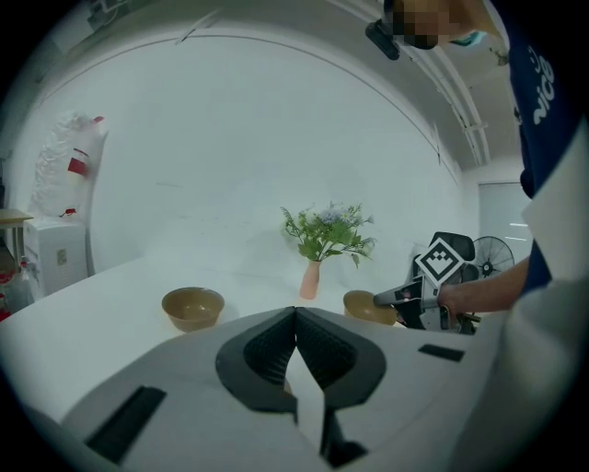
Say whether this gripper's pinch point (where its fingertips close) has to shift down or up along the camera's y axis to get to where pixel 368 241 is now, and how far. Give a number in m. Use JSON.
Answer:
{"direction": "up", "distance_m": 0.042}

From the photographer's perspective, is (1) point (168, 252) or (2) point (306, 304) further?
(1) point (168, 252)

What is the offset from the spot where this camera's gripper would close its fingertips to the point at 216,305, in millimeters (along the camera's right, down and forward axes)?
(-164, 86, 134)

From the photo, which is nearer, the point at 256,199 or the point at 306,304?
the point at 306,304

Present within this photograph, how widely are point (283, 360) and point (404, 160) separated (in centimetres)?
124.9

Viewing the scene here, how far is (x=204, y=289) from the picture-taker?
0.263 metres

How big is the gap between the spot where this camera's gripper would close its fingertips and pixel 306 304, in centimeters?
33.2

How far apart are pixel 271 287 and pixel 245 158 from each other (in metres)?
0.510

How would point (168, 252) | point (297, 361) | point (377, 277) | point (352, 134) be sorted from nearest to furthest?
1. point (297, 361)
2. point (168, 252)
3. point (352, 134)
4. point (377, 277)

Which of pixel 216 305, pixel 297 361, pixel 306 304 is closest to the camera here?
pixel 297 361

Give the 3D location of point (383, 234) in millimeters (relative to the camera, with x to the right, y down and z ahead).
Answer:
(531, -14, 741)

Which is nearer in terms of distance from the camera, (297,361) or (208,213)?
(297,361)

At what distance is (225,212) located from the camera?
495 mm

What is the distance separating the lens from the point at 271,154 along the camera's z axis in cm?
52.2

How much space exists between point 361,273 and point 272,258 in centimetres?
49.8

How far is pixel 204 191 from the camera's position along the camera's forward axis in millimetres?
463

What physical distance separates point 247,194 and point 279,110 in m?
0.441

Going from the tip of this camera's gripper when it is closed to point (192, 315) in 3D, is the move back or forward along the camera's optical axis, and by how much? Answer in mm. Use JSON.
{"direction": "forward", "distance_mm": 118}

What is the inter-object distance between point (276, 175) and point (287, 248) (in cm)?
30.6

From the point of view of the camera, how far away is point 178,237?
17.55 inches

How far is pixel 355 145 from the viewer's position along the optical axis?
639 mm

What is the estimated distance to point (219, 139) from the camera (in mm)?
455

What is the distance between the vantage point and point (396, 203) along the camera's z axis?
0.761 meters

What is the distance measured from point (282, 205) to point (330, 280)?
42.9cm

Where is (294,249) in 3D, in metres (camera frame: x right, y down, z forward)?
(0.001, 0.053, 0.587)

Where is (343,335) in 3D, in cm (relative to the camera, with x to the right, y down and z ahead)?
(2.7, 5.2, 6.3)

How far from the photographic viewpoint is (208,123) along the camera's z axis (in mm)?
431
